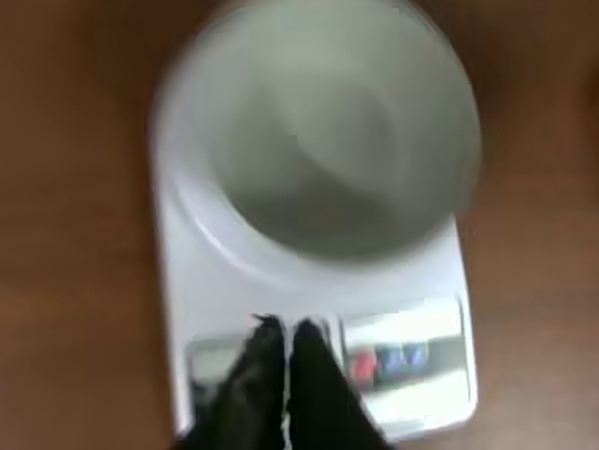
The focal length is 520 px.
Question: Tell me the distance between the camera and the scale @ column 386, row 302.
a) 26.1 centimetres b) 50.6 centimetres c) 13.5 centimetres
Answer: a

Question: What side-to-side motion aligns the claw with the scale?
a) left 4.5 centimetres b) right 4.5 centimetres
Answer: b

